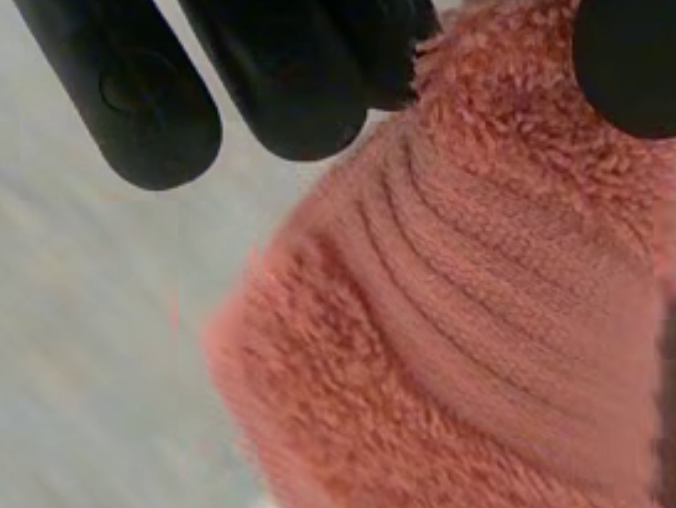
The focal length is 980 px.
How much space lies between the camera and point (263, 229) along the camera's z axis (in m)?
0.59

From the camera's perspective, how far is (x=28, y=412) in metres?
0.56

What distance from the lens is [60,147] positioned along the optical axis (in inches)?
21.88

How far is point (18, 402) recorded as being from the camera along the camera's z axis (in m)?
0.56

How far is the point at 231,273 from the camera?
586mm

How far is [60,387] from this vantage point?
56.3 centimetres
